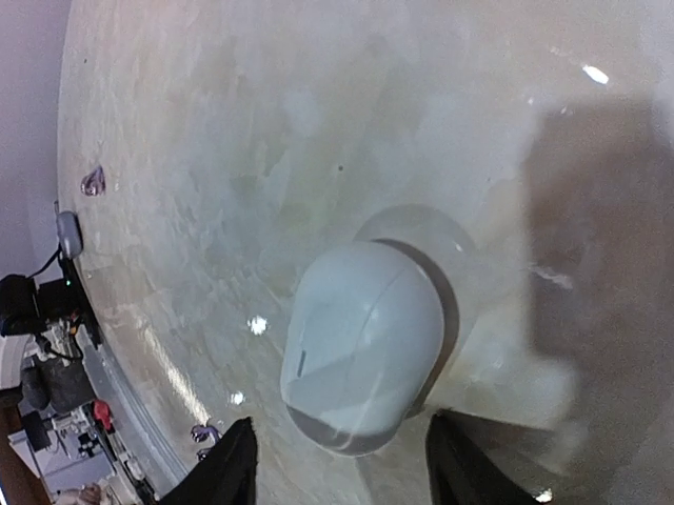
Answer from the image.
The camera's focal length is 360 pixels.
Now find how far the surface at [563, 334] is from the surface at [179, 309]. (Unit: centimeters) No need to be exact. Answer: 19 cm
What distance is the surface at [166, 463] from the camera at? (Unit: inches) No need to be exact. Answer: 14 in
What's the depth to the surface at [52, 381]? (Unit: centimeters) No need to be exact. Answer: 173 cm
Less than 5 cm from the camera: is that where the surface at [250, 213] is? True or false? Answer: False
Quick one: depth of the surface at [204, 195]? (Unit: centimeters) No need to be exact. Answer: 15 cm
